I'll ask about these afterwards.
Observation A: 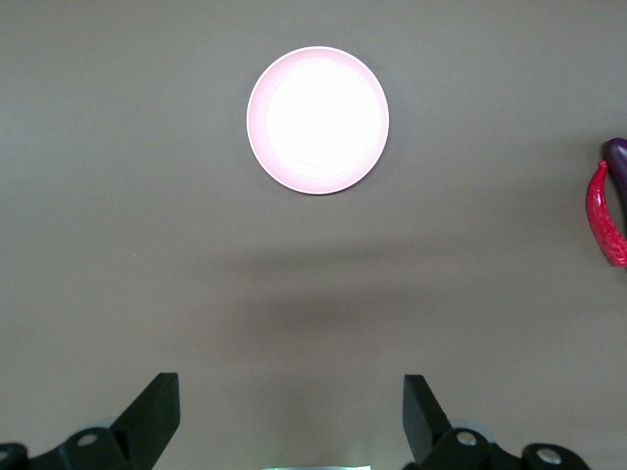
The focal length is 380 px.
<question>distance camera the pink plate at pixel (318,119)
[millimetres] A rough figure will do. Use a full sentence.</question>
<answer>The pink plate at pixel (318,119) sits 540 millimetres from the camera.</answer>
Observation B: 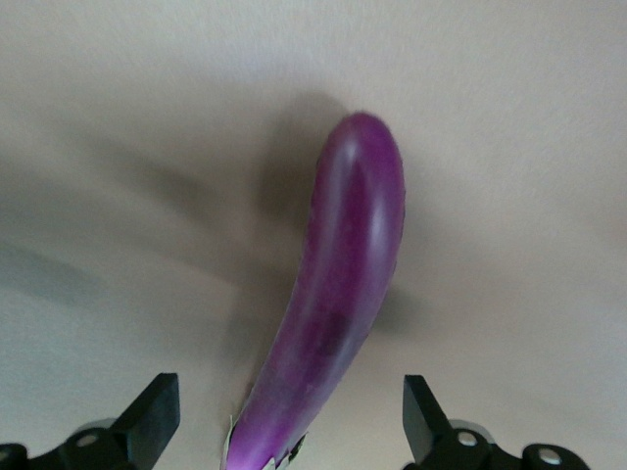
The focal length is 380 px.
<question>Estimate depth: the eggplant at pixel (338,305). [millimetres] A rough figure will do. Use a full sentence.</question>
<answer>The camera is separated from the eggplant at pixel (338,305) by 154 millimetres.</answer>
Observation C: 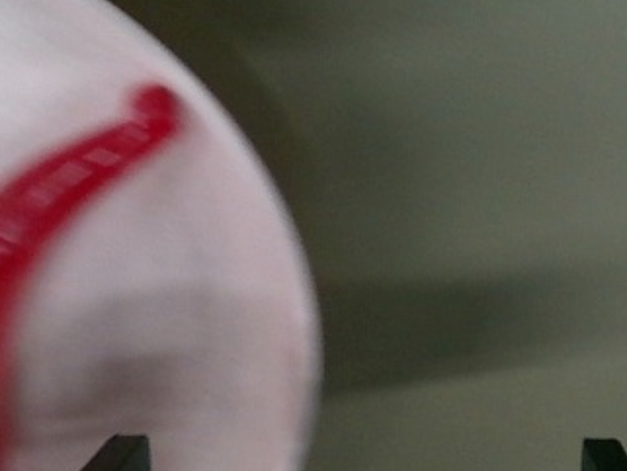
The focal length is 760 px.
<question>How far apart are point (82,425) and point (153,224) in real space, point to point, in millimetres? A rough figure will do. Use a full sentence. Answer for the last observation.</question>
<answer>The distance of point (82,425) from point (153,224) is about 58 millimetres.</answer>
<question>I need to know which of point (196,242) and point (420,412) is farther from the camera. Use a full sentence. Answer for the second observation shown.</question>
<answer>Looking at point (196,242) and point (420,412), the one further back is point (196,242).</answer>
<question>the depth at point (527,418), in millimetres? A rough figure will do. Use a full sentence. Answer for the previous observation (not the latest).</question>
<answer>The distance from the camera to point (527,418) comes out to 284 millimetres.</answer>
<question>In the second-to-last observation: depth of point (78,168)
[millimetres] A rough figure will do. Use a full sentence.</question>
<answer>From where the picture was taken, point (78,168) is about 153 millimetres away.</answer>
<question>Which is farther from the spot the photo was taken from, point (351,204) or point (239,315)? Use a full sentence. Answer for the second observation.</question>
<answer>Depth comparison of point (351,204) and point (239,315): the farther is point (239,315).</answer>
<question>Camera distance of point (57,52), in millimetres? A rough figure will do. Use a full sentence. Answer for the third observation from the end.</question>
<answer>From where the picture was taken, point (57,52) is about 541 millimetres away.</answer>
